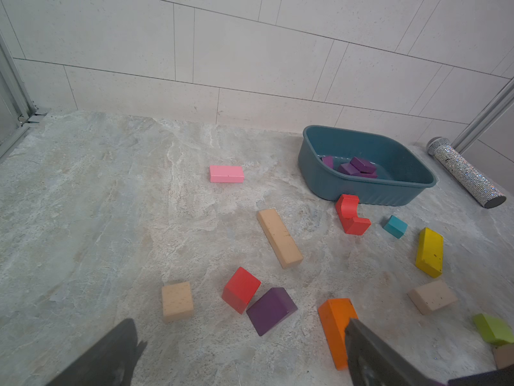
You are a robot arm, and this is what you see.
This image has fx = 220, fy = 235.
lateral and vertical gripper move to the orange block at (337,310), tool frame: right by 10.3 cm / down by 12.3 cm
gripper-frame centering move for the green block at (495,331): right by 31.3 cm / down by 17.1 cm
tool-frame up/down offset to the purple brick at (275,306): down by 11.1 cm
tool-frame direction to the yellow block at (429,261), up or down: down
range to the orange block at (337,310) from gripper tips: 18.8 cm
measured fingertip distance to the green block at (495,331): 37.2 cm
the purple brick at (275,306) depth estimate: 22.8 cm
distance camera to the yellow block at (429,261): 32.5 cm
